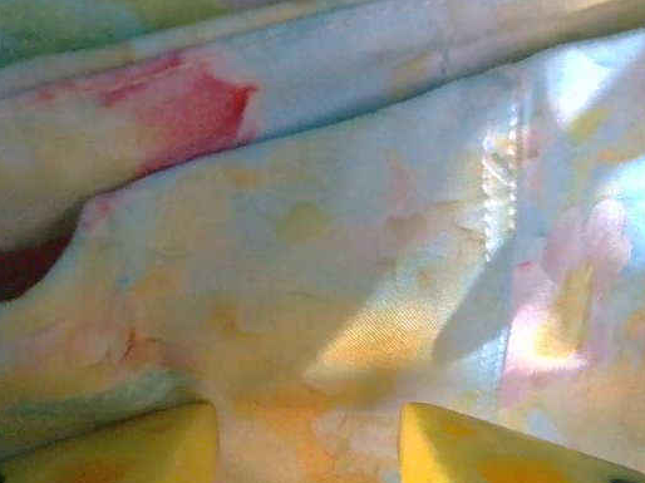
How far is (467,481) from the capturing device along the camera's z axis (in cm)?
6.3

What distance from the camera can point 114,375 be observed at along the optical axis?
0.249 ft

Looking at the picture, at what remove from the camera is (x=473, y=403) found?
11.2 cm

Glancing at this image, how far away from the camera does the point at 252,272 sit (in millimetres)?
84

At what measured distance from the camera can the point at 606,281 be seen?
0.122m

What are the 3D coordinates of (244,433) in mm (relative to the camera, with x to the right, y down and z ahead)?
(-15, 37, 93)

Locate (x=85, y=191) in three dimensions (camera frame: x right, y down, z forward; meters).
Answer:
(-0.036, -0.008, 0.073)

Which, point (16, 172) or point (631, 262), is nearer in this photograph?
point (16, 172)

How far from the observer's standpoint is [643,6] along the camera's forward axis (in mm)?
114

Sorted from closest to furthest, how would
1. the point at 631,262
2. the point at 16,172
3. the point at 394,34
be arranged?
the point at 16,172 → the point at 394,34 → the point at 631,262

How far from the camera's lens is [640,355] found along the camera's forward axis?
137mm

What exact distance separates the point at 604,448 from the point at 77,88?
0.156 metres

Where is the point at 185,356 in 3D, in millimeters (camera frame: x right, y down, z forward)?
(-24, 20, 83)

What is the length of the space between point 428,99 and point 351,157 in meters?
0.019

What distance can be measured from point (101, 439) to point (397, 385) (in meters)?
0.058

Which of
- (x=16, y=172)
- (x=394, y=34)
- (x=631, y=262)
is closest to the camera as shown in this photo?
(x=16, y=172)

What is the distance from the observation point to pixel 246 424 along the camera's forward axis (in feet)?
0.304

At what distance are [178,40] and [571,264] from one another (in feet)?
0.315

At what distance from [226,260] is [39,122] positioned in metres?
0.035

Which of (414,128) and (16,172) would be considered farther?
(414,128)

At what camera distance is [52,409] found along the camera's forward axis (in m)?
0.072

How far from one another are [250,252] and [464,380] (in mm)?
58
